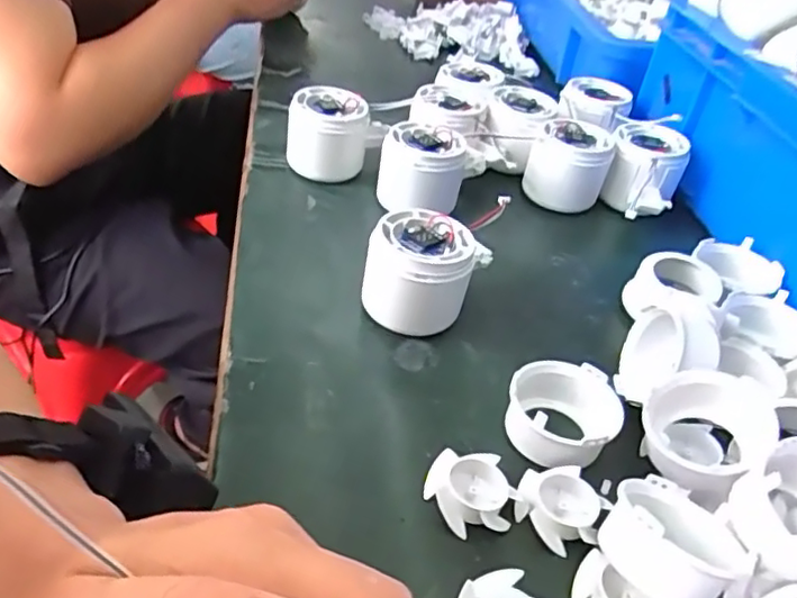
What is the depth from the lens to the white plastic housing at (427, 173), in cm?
47.6
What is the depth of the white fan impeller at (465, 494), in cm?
29.7
